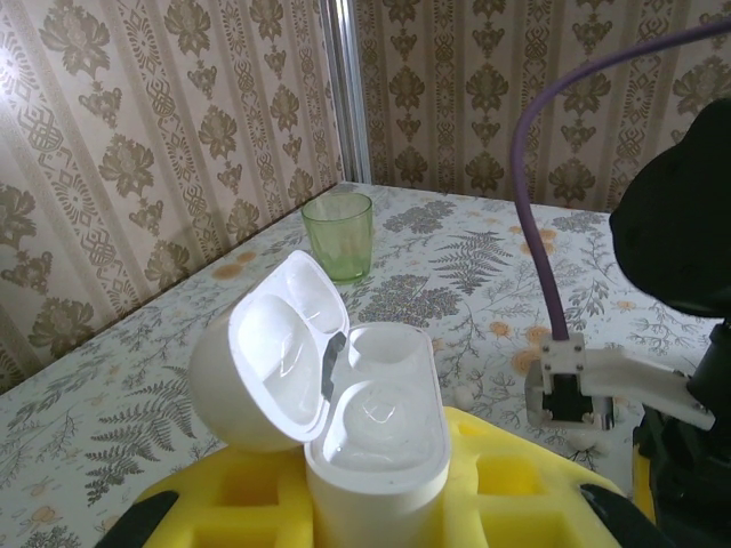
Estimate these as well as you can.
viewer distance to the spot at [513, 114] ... 690mm
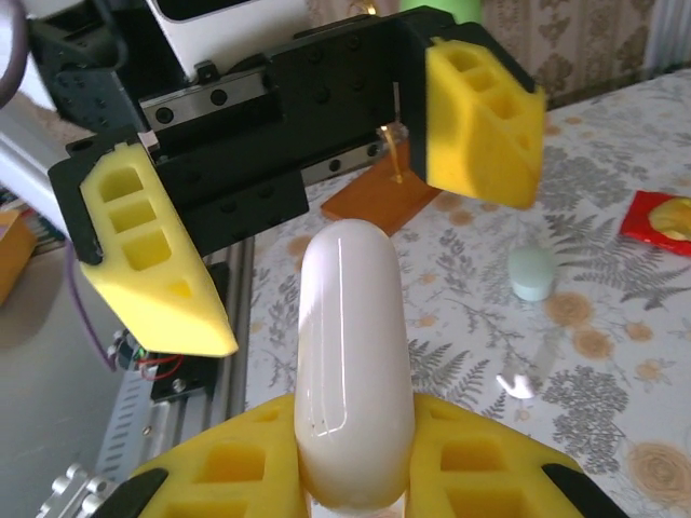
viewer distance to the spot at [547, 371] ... 353mm
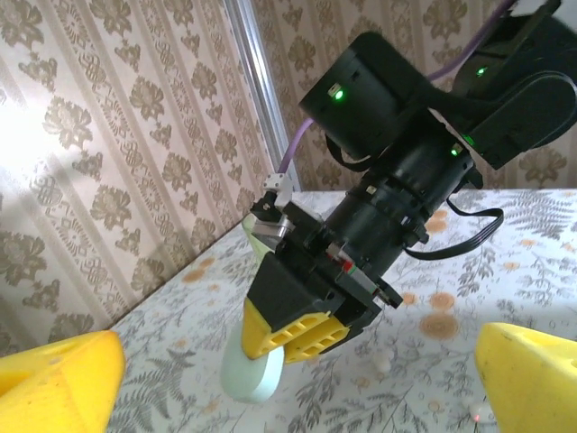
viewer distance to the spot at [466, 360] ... 334mm
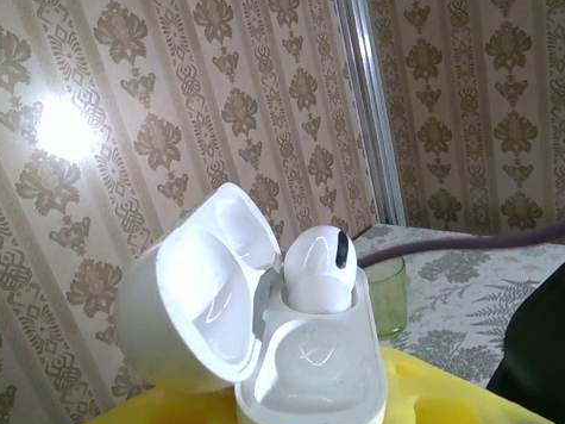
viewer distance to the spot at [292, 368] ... 69mm
